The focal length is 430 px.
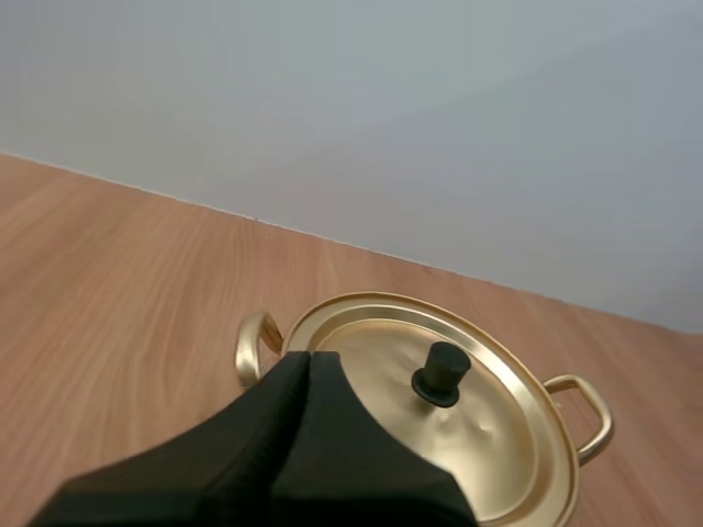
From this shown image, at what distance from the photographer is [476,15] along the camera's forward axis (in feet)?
1.25

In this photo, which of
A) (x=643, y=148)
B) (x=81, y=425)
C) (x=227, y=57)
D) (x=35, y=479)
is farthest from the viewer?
(x=643, y=148)

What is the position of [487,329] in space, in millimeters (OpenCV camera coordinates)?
(136, 72, 455)

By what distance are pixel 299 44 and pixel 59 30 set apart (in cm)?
20.7

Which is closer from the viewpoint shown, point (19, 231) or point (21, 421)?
point (21, 421)

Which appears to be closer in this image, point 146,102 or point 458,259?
point 146,102

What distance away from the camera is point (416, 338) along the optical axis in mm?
280

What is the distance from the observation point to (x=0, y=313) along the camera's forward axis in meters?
0.27

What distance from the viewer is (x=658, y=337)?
0.59 metres

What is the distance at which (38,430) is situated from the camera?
0.716 feet

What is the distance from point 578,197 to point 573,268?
0.344 feet

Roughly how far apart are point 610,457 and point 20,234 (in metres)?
0.51

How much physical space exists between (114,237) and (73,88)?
6.00 inches

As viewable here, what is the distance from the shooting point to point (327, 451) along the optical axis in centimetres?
6.3

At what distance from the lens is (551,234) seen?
1.711 ft

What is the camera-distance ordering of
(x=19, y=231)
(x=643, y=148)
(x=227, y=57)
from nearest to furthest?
(x=19, y=231) < (x=227, y=57) < (x=643, y=148)

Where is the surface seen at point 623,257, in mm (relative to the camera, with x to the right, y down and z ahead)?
(341, -7, 547)

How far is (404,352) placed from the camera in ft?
0.84

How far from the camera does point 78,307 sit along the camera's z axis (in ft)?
0.97

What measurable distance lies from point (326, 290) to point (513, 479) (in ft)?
0.81

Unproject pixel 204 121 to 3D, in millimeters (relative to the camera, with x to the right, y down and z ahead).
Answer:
(-153, -140, 422)

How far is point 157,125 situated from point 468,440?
1.309 ft

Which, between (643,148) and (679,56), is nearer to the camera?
(679,56)
